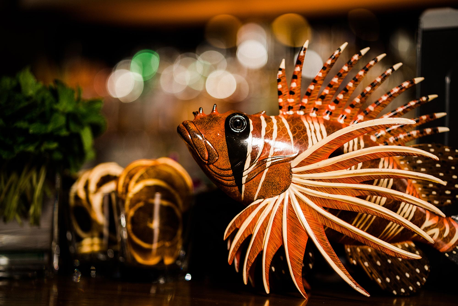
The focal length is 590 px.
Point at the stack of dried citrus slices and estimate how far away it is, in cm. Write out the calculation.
Position in the image: (154, 208)
Endpoints: (154, 160), (154, 264)
Size in the image = 264 - 160 = 104 px
True size ≈ 9.0 cm
Distance from the camera = focal length * true size / size in the image = 590 * 9.0 / 104 = 51.1 cm
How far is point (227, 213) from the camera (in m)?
0.523
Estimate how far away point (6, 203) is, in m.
0.523
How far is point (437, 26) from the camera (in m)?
0.517
